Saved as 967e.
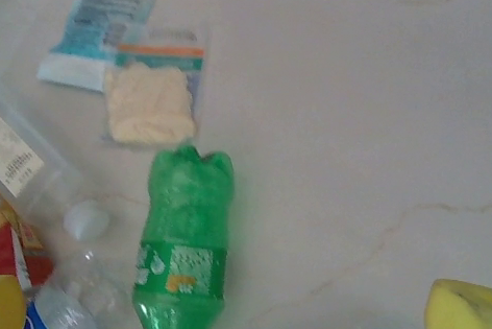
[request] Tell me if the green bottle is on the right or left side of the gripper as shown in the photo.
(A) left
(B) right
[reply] (A) left
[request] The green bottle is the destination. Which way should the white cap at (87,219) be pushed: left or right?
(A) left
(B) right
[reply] (B) right
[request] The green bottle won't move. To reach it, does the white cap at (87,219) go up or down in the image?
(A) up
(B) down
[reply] (B) down
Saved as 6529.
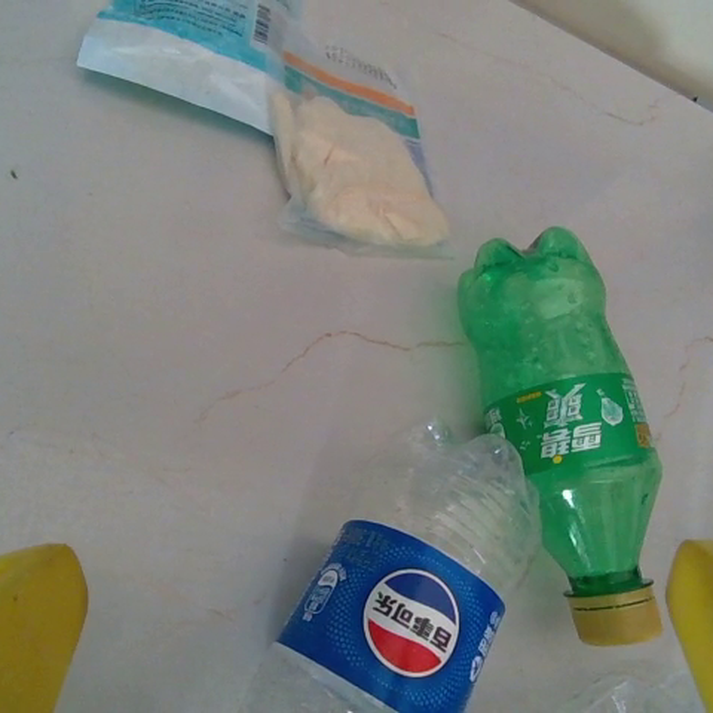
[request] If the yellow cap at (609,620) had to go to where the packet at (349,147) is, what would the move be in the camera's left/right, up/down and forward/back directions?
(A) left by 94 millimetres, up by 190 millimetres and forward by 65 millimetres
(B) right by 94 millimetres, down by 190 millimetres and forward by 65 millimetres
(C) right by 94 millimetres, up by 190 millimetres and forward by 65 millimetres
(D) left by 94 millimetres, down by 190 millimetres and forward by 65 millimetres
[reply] (A) left by 94 millimetres, up by 190 millimetres and forward by 65 millimetres
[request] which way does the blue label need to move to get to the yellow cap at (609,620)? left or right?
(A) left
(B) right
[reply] (B) right
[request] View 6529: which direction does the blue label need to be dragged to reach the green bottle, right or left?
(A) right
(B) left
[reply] (A) right
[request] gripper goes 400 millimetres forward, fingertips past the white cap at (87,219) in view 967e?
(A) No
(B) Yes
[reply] (B) Yes
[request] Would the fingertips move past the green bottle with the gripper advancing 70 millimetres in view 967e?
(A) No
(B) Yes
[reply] (A) No
